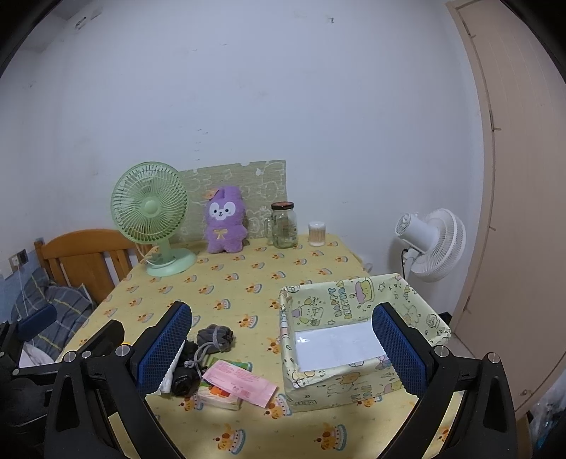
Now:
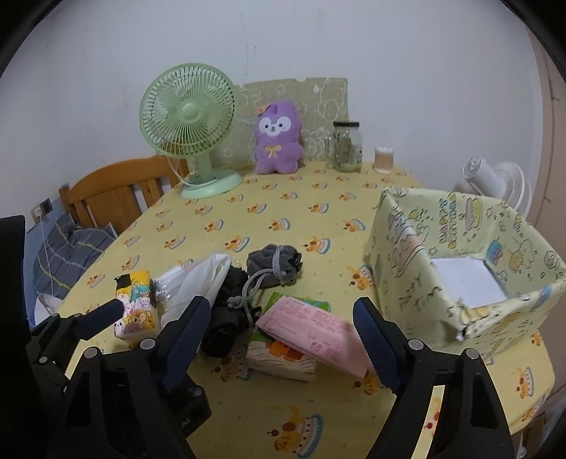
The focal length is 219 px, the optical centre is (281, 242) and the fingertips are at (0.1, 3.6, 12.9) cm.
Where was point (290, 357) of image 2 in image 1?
[223, 395]
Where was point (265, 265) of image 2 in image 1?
[208, 339]
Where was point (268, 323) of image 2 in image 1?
[209, 376]
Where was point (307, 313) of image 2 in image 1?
[232, 370]
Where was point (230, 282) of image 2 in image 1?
[186, 351]
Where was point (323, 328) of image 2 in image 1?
[240, 379]
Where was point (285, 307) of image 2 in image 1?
[219, 367]
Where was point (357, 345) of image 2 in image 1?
[260, 389]
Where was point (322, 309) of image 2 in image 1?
[241, 368]
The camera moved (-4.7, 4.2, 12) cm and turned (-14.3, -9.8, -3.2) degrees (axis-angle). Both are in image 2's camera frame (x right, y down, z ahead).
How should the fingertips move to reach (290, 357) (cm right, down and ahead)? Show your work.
Same point in image 1: (223, 395)
Lens distortion: too large to triangulate
Estimated depth ≈ 14.6 cm
Right of the camera ≈ 0.7 cm
Down from the camera ≈ 8.6 cm
From the fingertips = (right, down, depth) − fingertips = (0.7, 8.6, 14.6) − (0.1, 3.6, 12.9) = (0.6, 5.0, 1.7) cm
If I closed now, would that point be between the fingertips? no
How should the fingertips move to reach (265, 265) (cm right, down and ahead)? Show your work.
Same point in image 1: (208, 339)
Lens distortion: too large to triangulate
Estimated depth ≈ 22.6 cm
Right of the camera = (x − centre x) × depth / focal length = (265 − 281) × 22.6 / 219 = -1.7 cm
Down from the camera = (y − centre y) × depth / focal length = (265 − 242) × 22.6 / 219 = 2.4 cm
From the fingertips = (right, down, depth) − fingertips = (-1.7, 2.4, 22.6) − (0.1, 3.6, 12.9) = (-1.8, -1.2, 9.7) cm
If I closed now, would that point be between the fingertips? no
